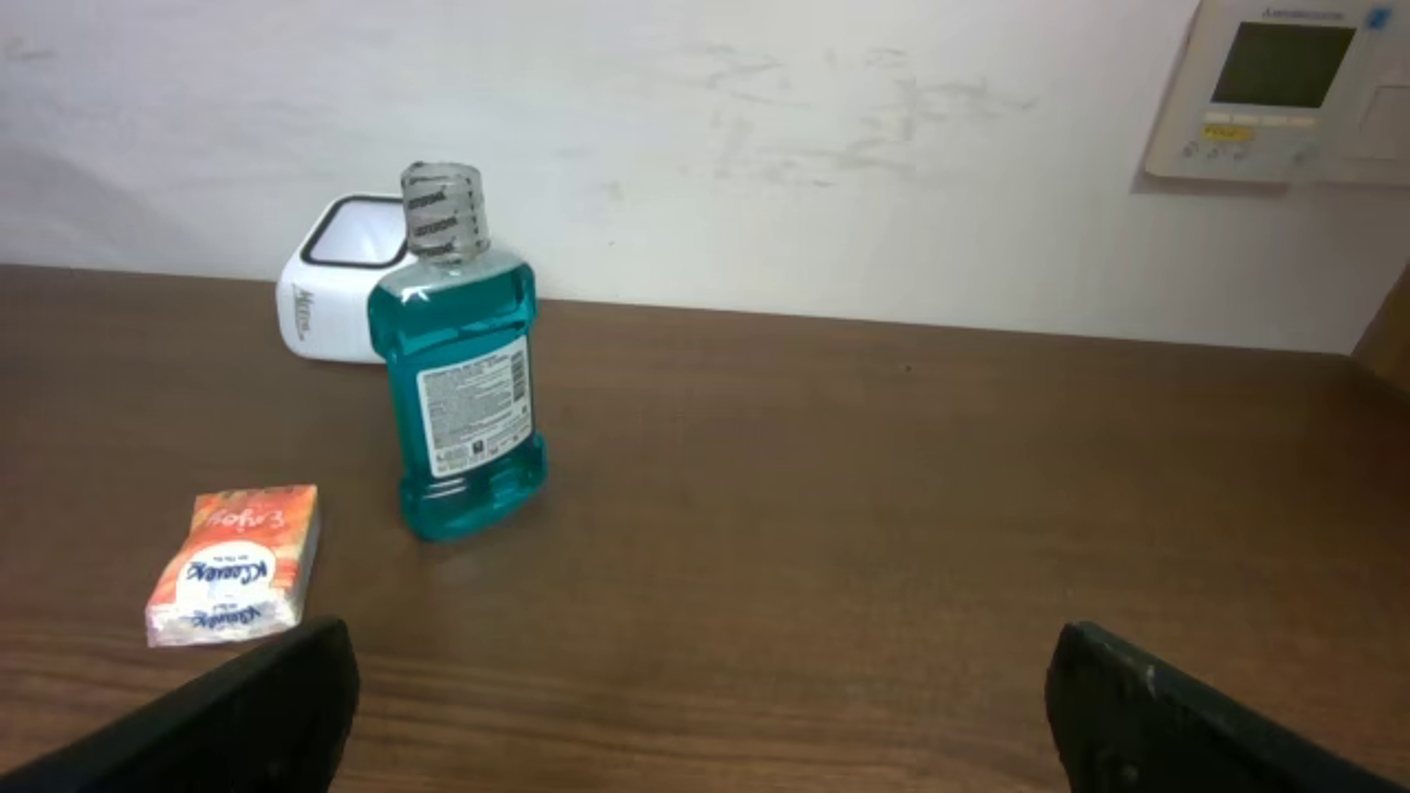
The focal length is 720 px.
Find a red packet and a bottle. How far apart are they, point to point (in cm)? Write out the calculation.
Red packet: pixel (228, 598), depth ~ 28.2 cm
Bottle: pixel (452, 307), depth ~ 30.5 cm
Offset across the image ~ 14.4 cm
Depth offset = 30.5 - 28.2 = 2.3 cm
Straight-line distance = sqrt(offset across the image**2 + depth offset**2) = sqrt(14.4**2 + 2.3**2) = 14.6 cm
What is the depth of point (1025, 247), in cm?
60.9
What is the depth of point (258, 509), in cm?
31.8
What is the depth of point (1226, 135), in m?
0.560
